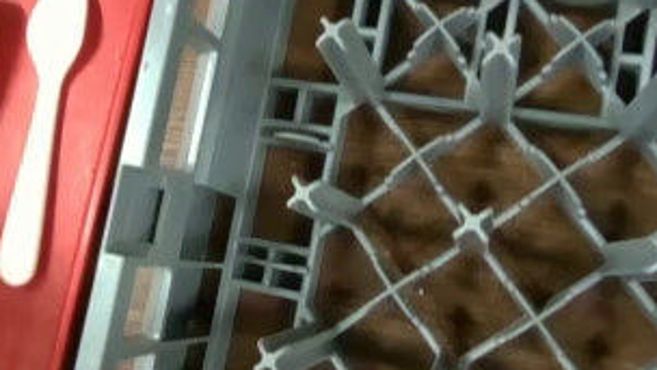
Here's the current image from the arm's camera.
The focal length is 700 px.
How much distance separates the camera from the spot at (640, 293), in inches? approx. 10.7 inches
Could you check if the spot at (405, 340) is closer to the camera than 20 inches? yes
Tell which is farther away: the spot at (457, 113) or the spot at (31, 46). the spot at (31, 46)
